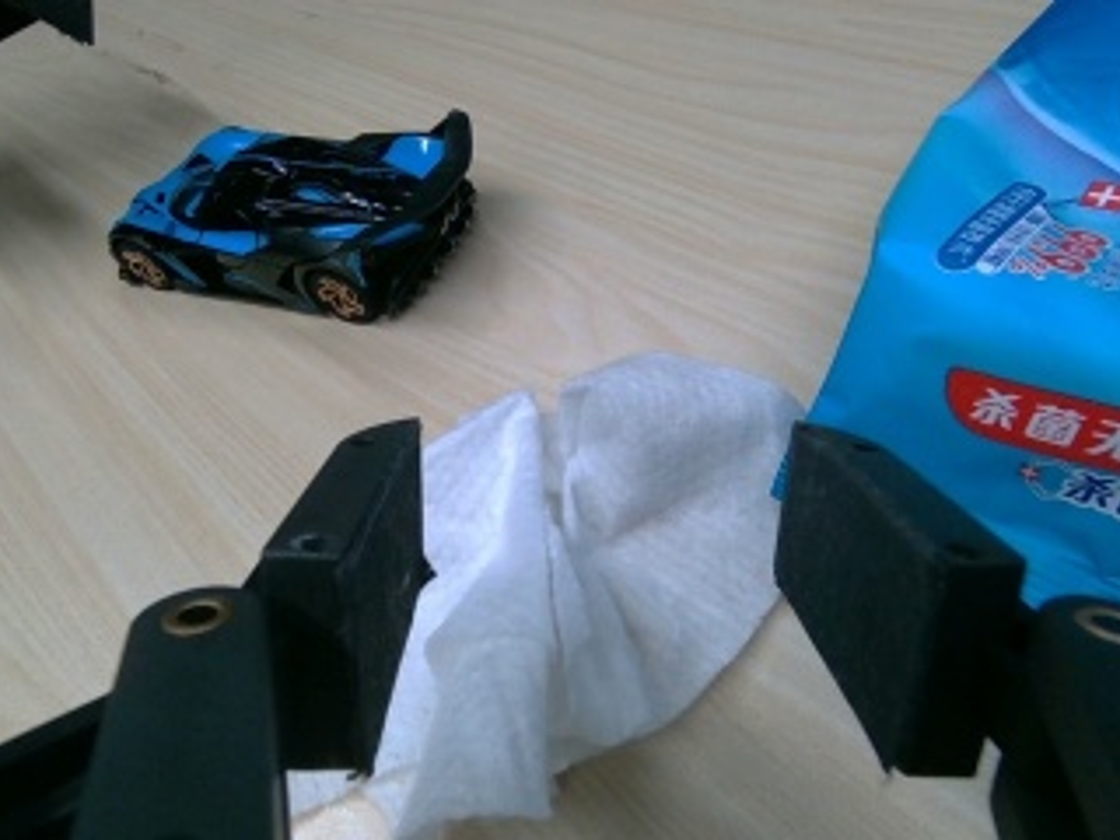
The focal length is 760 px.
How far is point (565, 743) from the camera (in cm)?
13.8
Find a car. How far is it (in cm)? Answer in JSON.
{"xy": [313, 225], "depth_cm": 23.4}
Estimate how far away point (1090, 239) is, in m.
0.13
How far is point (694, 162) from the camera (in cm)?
25.4
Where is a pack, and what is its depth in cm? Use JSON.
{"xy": [1051, 365], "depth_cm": 11.3}
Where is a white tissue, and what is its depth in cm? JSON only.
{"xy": [603, 512], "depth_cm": 17.4}
